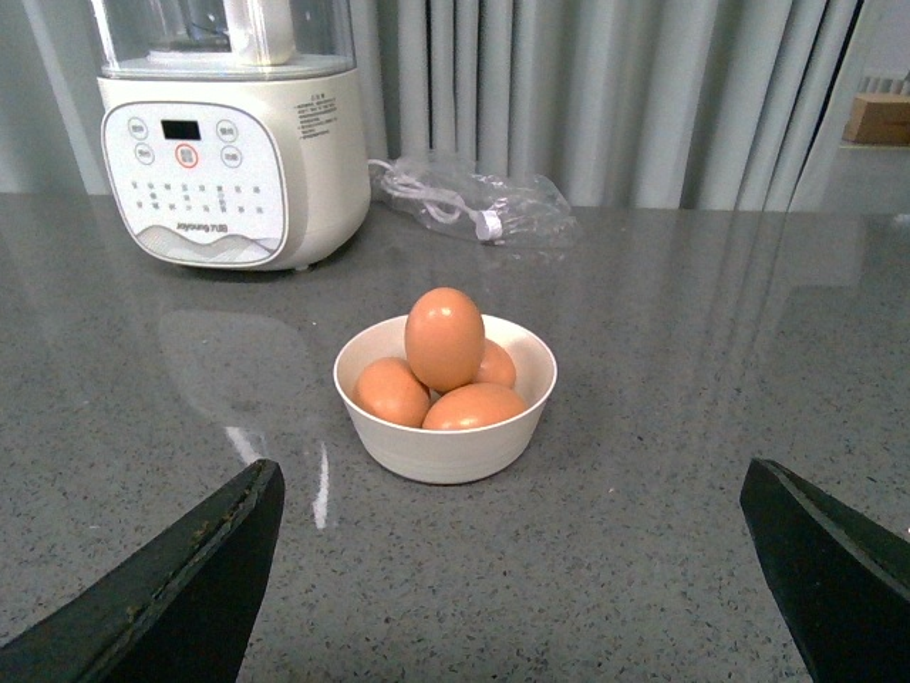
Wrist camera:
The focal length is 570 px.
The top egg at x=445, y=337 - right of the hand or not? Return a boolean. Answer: False
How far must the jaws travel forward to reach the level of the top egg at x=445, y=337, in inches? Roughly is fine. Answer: Looks like 7 inches.
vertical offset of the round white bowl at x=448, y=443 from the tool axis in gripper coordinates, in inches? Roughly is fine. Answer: Shift 4 inches down.
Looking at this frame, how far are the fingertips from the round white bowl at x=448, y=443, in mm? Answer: Roughly 159 millimeters.
